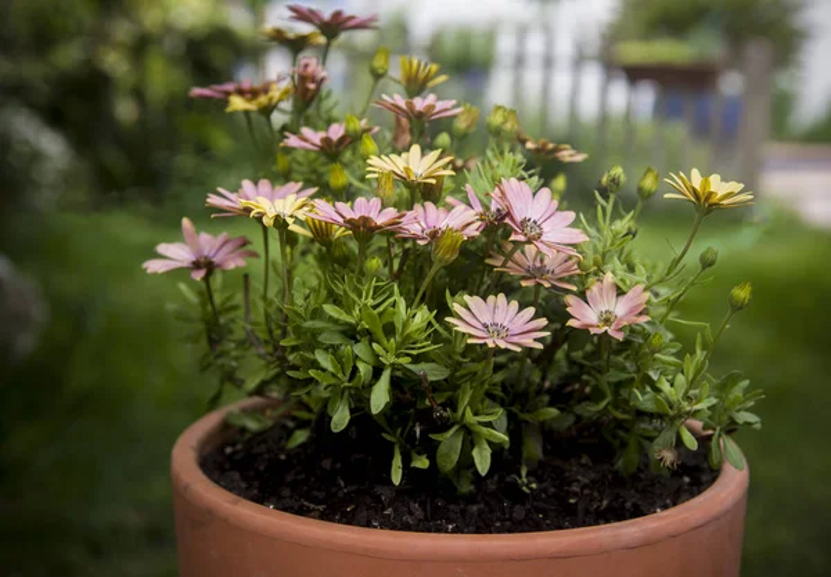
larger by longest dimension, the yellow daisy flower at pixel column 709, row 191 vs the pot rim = the pot rim
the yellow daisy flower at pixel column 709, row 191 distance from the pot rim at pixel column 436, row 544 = 22.5 cm
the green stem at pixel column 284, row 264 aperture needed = 0.3 cm
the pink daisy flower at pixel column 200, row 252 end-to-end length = 6.5 cm
